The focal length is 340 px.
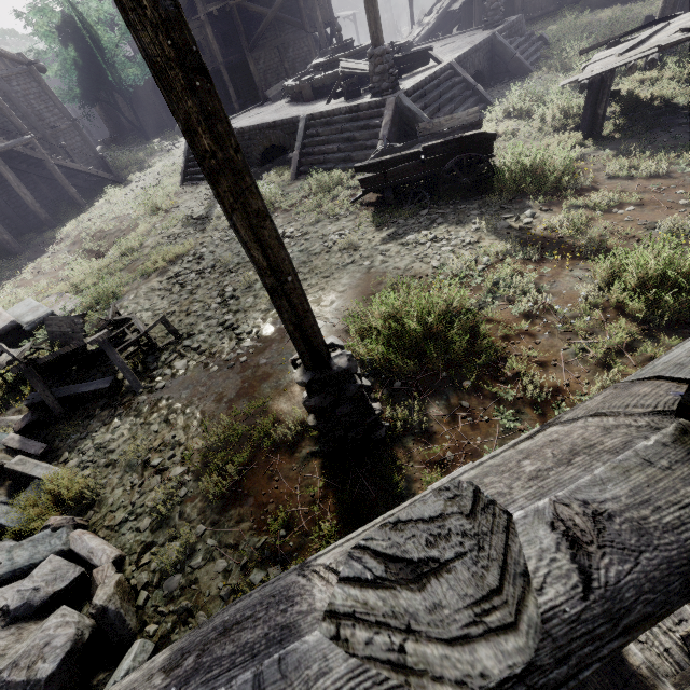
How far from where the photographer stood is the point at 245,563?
345 centimetres

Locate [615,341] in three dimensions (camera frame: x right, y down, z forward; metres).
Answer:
(3.18, -0.04, 4.06)

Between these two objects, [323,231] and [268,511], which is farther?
[323,231]

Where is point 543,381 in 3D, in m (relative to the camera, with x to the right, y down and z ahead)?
(2.32, 0.42, 4.02)

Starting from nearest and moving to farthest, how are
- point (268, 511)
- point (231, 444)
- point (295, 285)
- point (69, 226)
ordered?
point (295, 285), point (268, 511), point (231, 444), point (69, 226)

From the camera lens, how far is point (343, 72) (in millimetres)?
12438

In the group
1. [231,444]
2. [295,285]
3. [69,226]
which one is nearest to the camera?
[295,285]

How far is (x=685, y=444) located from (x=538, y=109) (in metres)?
13.4

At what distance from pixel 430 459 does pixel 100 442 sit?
4988mm

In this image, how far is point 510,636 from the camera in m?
0.73

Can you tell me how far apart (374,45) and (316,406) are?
39.1 ft

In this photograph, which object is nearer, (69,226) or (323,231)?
(323,231)

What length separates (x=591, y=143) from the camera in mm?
8078

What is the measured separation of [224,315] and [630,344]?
259 inches

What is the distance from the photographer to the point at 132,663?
2.90 m

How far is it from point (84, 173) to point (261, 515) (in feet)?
81.7

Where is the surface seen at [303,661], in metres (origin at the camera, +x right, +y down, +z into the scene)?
(-0.09, 0.67, 0.73)

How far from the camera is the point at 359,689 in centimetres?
68

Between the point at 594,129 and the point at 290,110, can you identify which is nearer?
the point at 594,129

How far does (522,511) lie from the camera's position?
33.0 inches

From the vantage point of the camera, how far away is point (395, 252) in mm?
7000

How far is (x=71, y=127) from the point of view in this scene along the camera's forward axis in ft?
71.3

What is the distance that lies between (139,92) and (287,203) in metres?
38.9
